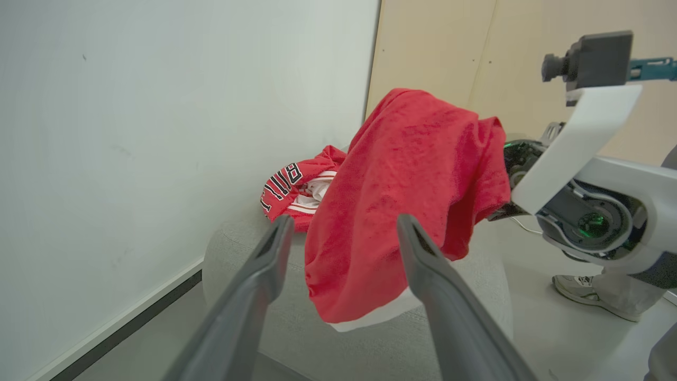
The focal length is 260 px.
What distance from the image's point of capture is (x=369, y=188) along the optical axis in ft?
0.607

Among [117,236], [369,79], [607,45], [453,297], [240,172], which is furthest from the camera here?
[369,79]

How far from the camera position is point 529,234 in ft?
3.982

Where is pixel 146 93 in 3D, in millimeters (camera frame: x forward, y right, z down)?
(498, -387, -219)

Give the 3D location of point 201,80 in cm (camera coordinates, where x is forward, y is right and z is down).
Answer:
(60.0, -32.9, -29.1)

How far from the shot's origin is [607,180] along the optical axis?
0.511ft

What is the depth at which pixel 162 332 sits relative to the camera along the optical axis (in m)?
0.615

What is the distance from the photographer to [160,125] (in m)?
0.543

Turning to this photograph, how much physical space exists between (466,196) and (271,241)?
0.141 meters

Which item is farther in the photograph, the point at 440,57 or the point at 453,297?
the point at 440,57

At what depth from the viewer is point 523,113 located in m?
1.277

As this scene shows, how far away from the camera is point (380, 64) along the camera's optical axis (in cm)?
142.2

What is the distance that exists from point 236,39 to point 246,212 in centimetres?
47.4

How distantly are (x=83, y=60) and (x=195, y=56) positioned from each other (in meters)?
0.221

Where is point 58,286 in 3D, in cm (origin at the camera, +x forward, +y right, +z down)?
(44.3, -51.9, 15.6)

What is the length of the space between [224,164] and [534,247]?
1304 millimetres

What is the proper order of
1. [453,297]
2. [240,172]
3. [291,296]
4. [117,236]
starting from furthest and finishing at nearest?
[240,172]
[117,236]
[291,296]
[453,297]

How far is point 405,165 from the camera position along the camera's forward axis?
177mm

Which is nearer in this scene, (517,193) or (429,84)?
(517,193)

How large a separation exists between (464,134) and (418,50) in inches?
55.59

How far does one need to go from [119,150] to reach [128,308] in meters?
0.371

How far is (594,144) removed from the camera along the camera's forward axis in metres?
0.134

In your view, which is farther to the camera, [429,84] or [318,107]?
[429,84]
